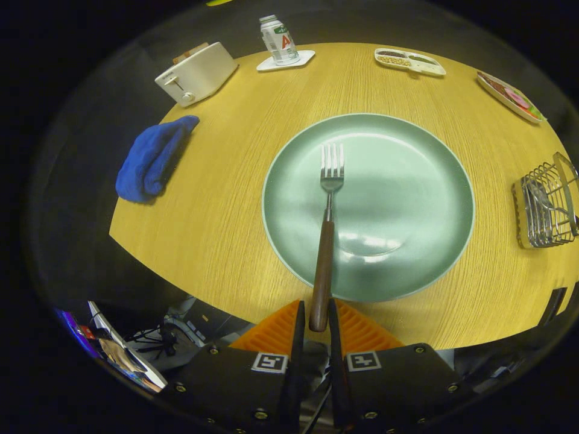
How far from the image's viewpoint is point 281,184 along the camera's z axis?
206mm

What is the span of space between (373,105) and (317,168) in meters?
0.161

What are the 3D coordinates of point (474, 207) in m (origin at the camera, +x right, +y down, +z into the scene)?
(0.171, -0.013, 0.124)

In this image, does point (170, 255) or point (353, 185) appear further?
point (170, 255)

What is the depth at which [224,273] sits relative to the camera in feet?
0.730

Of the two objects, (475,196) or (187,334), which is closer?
(475,196)

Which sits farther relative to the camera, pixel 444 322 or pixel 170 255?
pixel 170 255

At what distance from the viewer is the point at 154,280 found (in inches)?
30.66

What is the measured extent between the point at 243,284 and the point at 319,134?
0.214 m

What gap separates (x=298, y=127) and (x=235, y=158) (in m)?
0.104

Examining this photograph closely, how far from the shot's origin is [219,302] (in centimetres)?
21.3

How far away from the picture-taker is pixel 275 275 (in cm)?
20.1

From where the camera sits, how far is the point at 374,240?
0.579 feet

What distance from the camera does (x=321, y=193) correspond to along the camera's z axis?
0.205 m

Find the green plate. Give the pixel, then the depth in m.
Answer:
(406,181), 0.180 m

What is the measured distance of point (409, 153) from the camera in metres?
0.184

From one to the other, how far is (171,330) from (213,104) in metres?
1.161

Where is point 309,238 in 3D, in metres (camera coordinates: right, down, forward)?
(0.019, 0.024, 0.194)

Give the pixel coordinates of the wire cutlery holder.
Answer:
[550,207]
